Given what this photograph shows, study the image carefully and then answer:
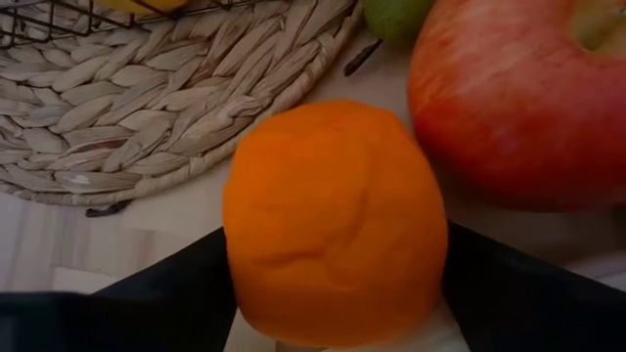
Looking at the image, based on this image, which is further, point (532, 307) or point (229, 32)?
point (229, 32)

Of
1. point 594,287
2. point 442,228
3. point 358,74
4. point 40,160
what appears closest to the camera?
point 594,287

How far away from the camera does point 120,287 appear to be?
2.37 inches

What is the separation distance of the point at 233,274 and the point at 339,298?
29mm

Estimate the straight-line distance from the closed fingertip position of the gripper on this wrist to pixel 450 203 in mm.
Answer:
52

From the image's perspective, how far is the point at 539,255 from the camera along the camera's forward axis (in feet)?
0.40

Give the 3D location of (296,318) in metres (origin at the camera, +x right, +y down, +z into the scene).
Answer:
(-0.005, 0.036, 0.081)

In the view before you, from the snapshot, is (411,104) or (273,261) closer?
(273,261)

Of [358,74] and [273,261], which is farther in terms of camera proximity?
[358,74]

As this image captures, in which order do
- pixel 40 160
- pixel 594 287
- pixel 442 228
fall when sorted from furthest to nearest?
pixel 40 160
pixel 442 228
pixel 594 287

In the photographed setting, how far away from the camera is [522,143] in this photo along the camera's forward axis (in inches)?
3.08

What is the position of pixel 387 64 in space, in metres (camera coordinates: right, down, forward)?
(0.033, -0.053, 0.144)

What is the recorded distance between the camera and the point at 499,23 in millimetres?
77

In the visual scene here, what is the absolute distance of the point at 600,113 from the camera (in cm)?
7.0

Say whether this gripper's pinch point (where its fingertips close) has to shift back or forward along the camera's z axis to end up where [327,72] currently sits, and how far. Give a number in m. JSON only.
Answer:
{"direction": "forward", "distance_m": 0.041}

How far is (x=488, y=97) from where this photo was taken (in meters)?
0.08

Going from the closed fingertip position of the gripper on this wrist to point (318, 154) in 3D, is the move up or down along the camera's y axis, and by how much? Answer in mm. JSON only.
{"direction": "up", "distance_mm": 25}

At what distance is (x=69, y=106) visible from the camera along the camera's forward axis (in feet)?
0.58

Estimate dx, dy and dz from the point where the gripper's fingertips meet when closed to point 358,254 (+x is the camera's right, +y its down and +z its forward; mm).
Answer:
(0, -1, -33)

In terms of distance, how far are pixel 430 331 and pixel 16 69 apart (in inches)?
10.52

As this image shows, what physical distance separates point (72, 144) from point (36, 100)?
0.04m

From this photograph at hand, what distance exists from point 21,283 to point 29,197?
0.159 ft

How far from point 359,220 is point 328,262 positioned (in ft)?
0.04

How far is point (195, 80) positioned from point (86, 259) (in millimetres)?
113

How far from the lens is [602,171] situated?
7.4 cm

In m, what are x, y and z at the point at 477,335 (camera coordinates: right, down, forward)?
(0.042, 0.040, 0.080)

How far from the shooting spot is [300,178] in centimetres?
7.9
